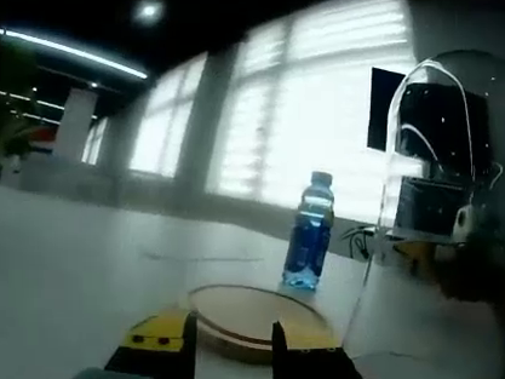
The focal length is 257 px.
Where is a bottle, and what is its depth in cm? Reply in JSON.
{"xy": [309, 235], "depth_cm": 43.6}
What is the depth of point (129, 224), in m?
0.716
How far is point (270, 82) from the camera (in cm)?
205.8
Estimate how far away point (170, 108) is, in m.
3.399
